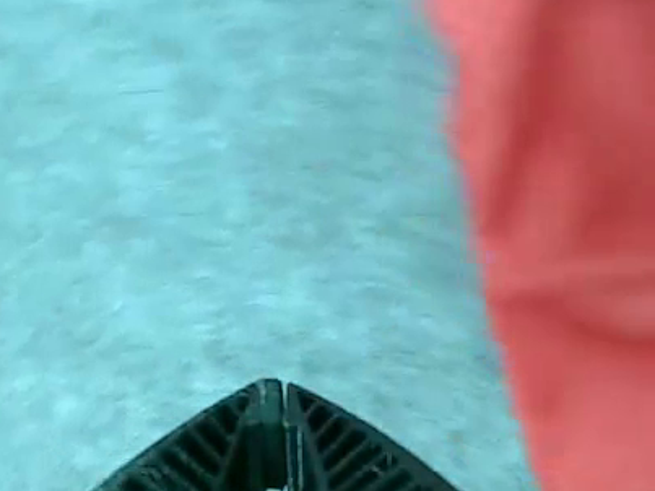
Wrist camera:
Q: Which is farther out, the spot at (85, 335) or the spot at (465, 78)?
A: the spot at (85, 335)
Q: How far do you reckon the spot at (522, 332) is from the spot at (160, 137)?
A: 13.9 cm
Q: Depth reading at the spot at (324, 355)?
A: 25.6 cm
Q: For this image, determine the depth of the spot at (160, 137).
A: 25.9 cm
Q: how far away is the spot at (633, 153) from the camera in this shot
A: 23.0 cm
